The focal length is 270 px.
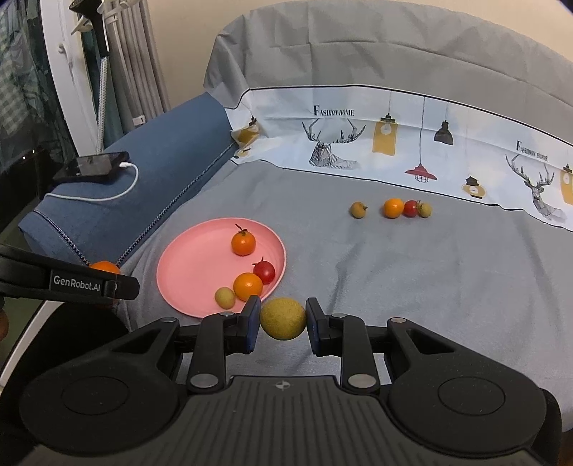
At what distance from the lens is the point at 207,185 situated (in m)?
0.583

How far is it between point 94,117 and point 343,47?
1017mm

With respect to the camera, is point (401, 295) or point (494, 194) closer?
point (401, 295)

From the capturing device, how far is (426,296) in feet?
1.095

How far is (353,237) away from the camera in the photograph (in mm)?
440

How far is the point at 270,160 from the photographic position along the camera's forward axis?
64.7cm

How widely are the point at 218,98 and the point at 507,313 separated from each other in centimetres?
82.0

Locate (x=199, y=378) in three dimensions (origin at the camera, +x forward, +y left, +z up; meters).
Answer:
(0.058, 0.021, -0.034)

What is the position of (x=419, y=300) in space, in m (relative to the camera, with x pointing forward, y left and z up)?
(0.331, -0.188, -0.084)

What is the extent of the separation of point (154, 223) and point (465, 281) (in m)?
0.538

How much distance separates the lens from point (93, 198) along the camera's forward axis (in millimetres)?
335

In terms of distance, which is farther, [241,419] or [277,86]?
[277,86]

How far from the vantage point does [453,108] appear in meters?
0.539

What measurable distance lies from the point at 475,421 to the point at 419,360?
0.027 meters

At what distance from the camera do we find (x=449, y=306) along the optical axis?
31.6 cm

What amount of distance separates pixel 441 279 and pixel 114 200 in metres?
0.519

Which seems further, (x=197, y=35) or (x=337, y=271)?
(x=197, y=35)

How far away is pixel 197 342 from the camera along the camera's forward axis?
0.076 m

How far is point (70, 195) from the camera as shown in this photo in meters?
0.323

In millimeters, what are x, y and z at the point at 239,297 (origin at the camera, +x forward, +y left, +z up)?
(346, 59, -76)

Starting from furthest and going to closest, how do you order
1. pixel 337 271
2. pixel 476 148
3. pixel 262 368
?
1. pixel 476 148
2. pixel 337 271
3. pixel 262 368

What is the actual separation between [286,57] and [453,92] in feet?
1.497

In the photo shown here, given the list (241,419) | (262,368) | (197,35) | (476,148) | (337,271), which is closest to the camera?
(241,419)
